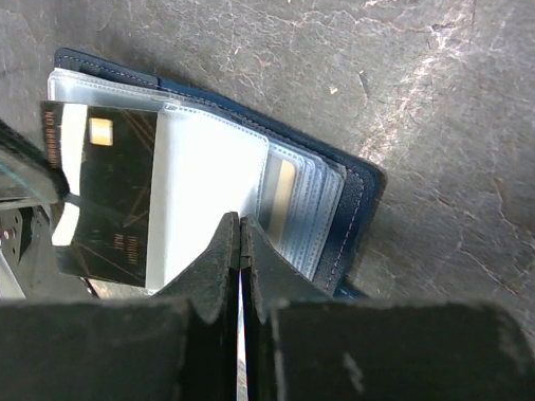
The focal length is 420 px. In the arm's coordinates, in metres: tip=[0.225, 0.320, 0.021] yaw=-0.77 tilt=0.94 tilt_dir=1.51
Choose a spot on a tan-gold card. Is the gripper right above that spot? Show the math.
Tan-gold card: at (280, 192)
Spot straight below the gripper: (268, 212)
Offset right in the image ≈ 0.013 m
Offset up in the image ≈ 0.013 m
Image right, in the arm's axes = (cos(yaw), sin(yaw)) = (cos(-0.77), sin(-0.77)) = (0.718, -0.696)
Image up, in the arm's axes = (-sin(yaw), cos(yaw)) = (0.696, 0.718)
Move = offset right × image right + offset up × image up = 0.013 × (0.718, -0.696) + 0.013 × (0.696, 0.718) = (0.018, 0.000) m
Goal = tip + move = (0.225, 0.320) + (0.018, 0.000) = (0.243, 0.320) m
Distance to move = √(0.018² + 0.000²) = 0.018 m
Lined up (within 0.02 m)? 0.018 < 0.02, so yes
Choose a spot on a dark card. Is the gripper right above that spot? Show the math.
Dark card: at (112, 194)
Spot straight below the gripper: (268, 212)
Offset right in the image ≈ -0.062 m
Offset up in the image ≈ 0.002 m
Image right, in the arm's axes = (cos(yaw), sin(yaw)) = (cos(-0.77), sin(-0.77)) = (0.718, -0.696)
Image up, in the arm's axes = (-sin(yaw), cos(yaw)) = (0.696, 0.718)
Move = offset right × image right + offset up × image up = -0.062 × (0.718, -0.696) + 0.002 × (0.696, 0.718) = (-0.043, 0.045) m
Goal = tip + move = (0.225, 0.320) + (-0.043, 0.045) = (0.182, 0.365) m
Distance to move = √((-0.043)² + 0.045²) = 0.062 m
Lined up (within 0.02 m)? 0.062 ≥ 0.02, so no
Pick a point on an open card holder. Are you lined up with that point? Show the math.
Open card holder: at (360, 194)
Spot straight below the gripper: (268, 212)
Offset right in the image ≈ 0.039 m
Offset up in the image ≈ 0.016 m
Image right, in the arm's axes = (cos(yaw), sin(yaw)) = (cos(-0.77), sin(-0.77)) = (0.718, -0.696)
Image up, in the arm's axes = (-sin(yaw), cos(yaw)) = (0.696, 0.718)
Move = offset right × image right + offset up × image up = 0.039 × (0.718, -0.696) + 0.016 × (0.696, 0.718) = (0.039, -0.016) m
Goal = tip + move = (0.225, 0.320) + (0.039, -0.016) = (0.264, 0.304) m
Distance to move = √(0.039² + (-0.016)²) = 0.042 m
Lined up (within 0.02 m)? 0.042 ≥ 0.02, so no
